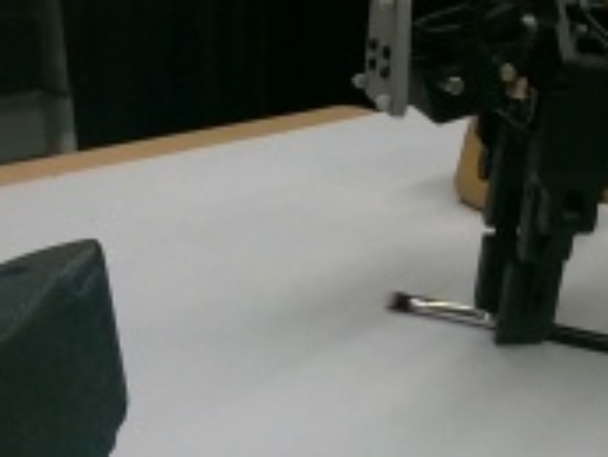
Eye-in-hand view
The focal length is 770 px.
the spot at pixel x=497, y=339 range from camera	32.0cm
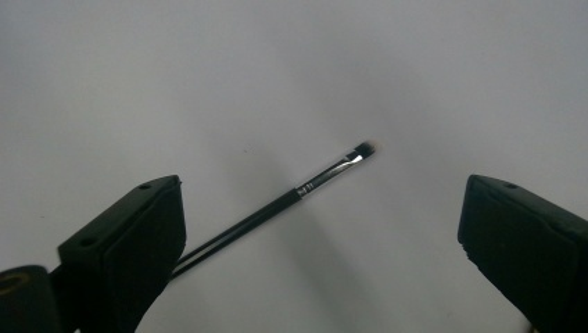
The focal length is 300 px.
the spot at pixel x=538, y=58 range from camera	18.5cm
